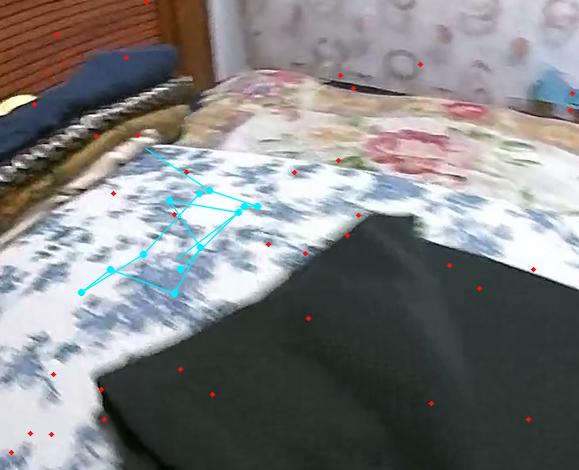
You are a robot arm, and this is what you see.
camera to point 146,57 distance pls 49.3 cm
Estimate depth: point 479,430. 17.4 cm
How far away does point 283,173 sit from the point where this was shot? 41.7 cm
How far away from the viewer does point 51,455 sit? 20.3 cm
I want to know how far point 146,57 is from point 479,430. 45.7 cm
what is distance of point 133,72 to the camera 47.7 cm
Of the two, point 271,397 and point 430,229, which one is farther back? point 430,229
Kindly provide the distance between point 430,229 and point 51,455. 25.2 cm
